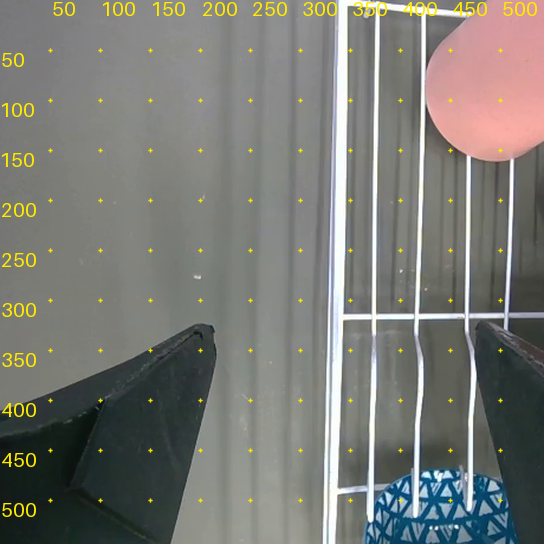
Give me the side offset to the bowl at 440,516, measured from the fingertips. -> right: 0.063 meters
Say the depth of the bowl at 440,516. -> 0.289 meters
